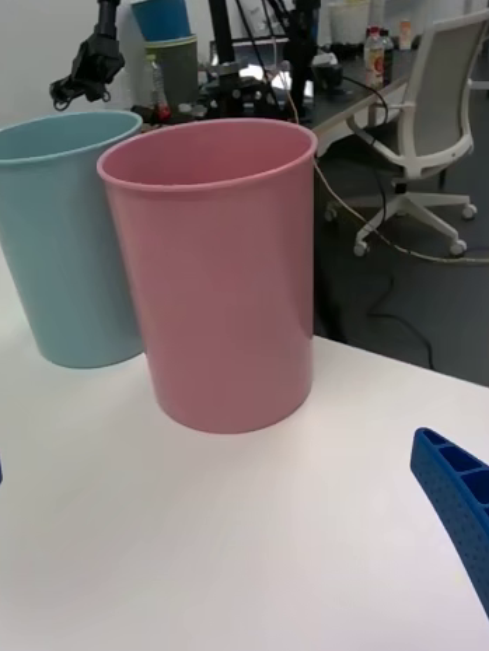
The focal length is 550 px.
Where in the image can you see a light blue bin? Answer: (53, 244)
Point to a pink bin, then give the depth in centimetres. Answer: (217, 277), 37.9 centimeters
